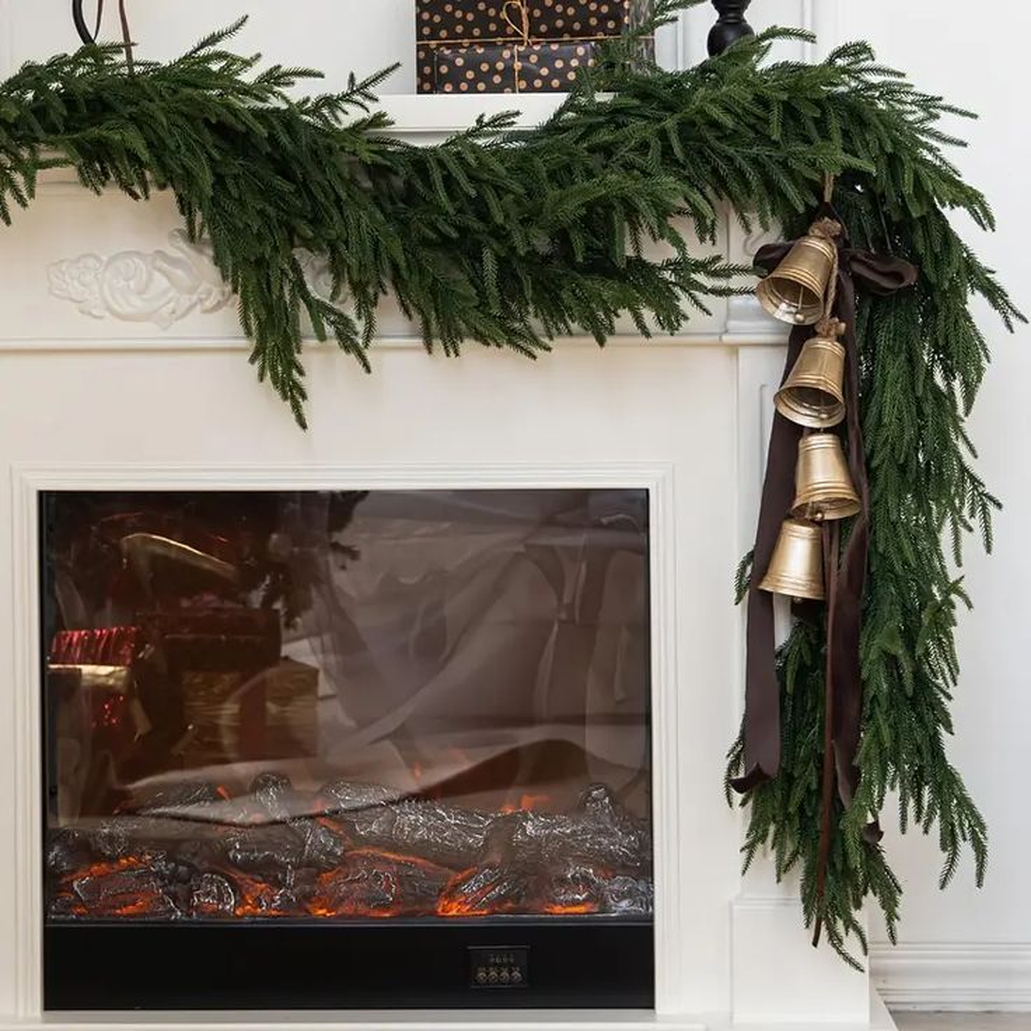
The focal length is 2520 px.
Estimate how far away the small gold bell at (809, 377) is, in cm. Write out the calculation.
Edge pixels: (813, 337), (812, 429)
Real span: about 8.7 cm
Span in the image = sqrt((813 - 812)^2 + (429 - 337)^2) = 92 px
Distance from the camera = focal length * real span / span in the image = 2520 * 8.7 / 92 = 238.3 cm
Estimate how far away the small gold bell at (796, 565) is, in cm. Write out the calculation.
Edge pixels: (793, 519), (793, 599)
Real span: about 7.6 cm
Span in the image = 599 - 519 = 80 px
Distance from the camera = focal length * real span / span in the image = 2520 * 7.6 / 80 = 239.4 cm
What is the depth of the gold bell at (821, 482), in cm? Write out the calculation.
Edge pixels: (825, 432), (825, 521)
Real span: about 8.4 cm
Span in the image = 521 - 432 = 89 px
Distance from the camera = focal length * real span / span in the image = 2520 * 8.4 / 89 = 237.8 cm
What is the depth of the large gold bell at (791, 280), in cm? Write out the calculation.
Edge pixels: (807, 236), (807, 325)
Real span: about 8.5 cm
Span in the image = 325 - 236 = 89 px
Distance from the camera = focal length * real span / span in the image = 2520 * 8.5 / 89 = 240.7 cm
